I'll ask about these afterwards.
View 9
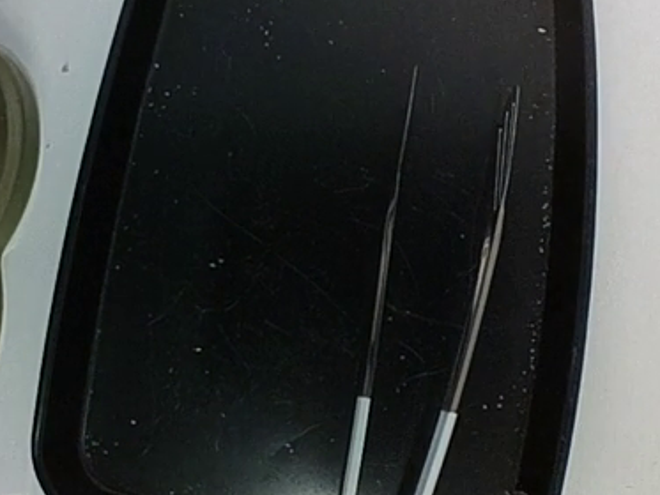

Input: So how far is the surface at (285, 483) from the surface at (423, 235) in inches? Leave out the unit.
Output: 5.2
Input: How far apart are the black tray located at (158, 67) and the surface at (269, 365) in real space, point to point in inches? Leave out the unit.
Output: 6.5
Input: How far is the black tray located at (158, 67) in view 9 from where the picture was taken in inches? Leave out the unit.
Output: 11.9
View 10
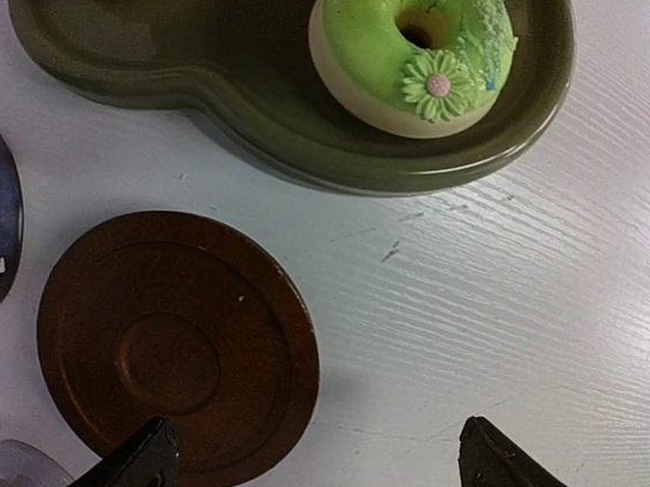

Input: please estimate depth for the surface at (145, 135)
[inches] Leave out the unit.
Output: 5.1
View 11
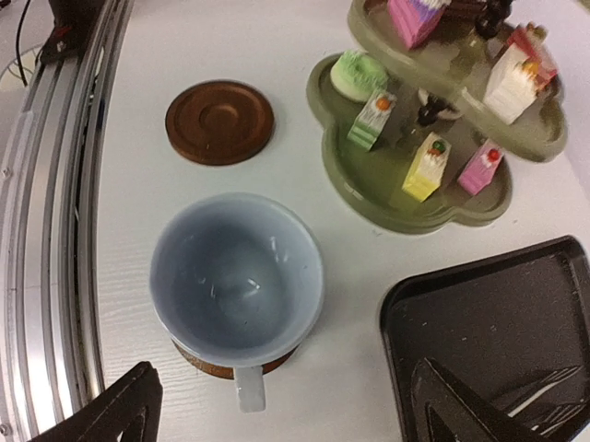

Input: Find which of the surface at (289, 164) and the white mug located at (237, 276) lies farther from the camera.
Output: surface at (289, 164)
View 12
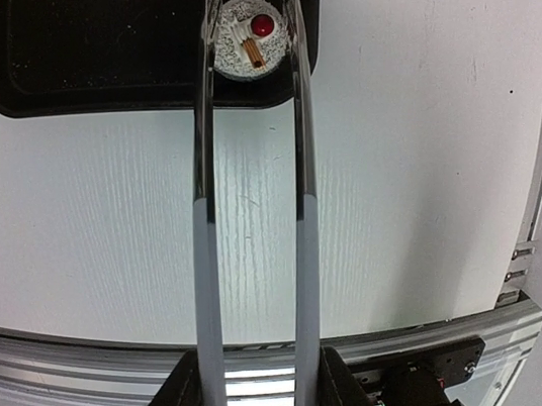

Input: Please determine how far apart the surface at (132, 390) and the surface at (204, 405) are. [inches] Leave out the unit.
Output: 11.8
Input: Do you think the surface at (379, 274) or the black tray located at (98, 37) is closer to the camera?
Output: black tray located at (98, 37)
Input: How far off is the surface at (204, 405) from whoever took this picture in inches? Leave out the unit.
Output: 3.1
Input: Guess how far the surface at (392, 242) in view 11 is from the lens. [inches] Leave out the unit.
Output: 11.1
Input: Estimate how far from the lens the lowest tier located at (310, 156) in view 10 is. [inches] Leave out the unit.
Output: 4.7
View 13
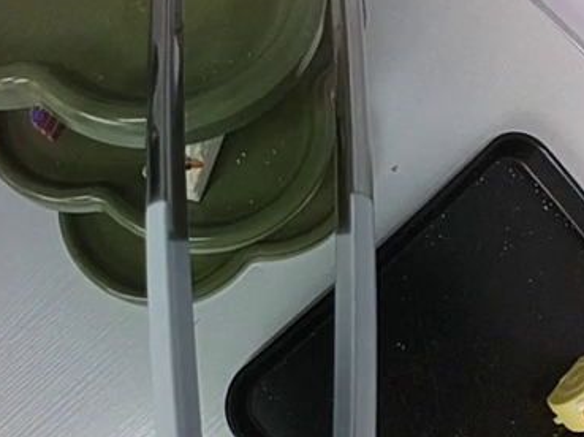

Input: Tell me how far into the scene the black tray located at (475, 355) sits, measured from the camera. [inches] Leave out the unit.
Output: 16.1
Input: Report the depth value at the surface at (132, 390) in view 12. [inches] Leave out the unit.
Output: 12.2
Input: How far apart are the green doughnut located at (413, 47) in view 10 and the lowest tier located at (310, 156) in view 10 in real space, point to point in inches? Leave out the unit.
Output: 1.8
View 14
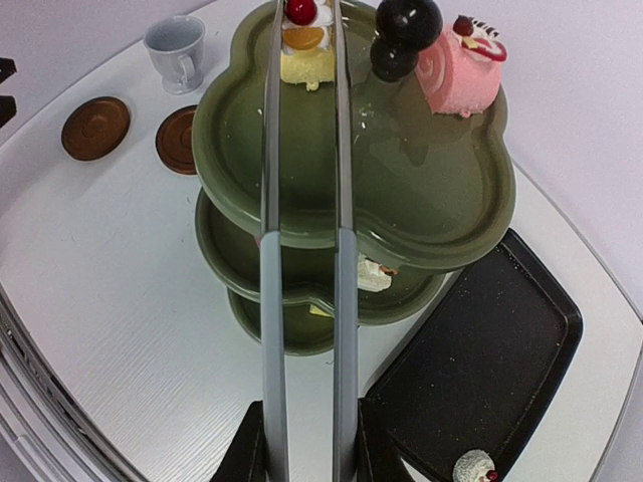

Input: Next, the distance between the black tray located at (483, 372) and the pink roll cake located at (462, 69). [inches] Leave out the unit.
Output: 15.2
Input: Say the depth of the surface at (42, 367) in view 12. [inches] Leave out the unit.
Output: 11.5
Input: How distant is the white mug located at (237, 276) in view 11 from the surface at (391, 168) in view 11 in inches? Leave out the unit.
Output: 7.7
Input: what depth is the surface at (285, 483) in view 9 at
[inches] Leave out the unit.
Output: 10.6
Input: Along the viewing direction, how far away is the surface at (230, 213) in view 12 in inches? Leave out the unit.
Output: 10.2
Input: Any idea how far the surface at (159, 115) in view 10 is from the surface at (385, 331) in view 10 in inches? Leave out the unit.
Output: 4.5
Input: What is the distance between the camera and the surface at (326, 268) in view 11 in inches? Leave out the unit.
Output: 10.4
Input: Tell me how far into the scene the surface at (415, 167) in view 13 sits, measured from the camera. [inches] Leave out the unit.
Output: 17.4
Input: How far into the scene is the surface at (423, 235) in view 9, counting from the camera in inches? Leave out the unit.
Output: 11.2
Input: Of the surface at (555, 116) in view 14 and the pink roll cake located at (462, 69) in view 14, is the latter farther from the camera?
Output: No.
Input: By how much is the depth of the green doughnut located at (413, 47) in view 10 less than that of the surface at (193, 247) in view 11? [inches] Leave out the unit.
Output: 2.5
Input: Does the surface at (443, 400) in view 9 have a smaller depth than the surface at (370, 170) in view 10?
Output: No.
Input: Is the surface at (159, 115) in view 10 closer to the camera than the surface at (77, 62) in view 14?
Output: Yes.
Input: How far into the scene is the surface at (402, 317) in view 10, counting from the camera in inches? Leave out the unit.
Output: 5.5
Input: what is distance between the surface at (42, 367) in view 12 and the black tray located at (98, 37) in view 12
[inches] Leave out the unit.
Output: 13.1
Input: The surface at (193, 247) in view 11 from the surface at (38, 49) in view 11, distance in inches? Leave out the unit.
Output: 17.0
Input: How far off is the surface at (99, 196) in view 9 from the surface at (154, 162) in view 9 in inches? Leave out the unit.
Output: 1.3
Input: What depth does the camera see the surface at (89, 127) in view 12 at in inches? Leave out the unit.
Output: 8.8
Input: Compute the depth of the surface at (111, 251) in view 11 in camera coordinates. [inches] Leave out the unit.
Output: 9.4
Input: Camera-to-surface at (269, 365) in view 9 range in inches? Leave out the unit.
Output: 10.9
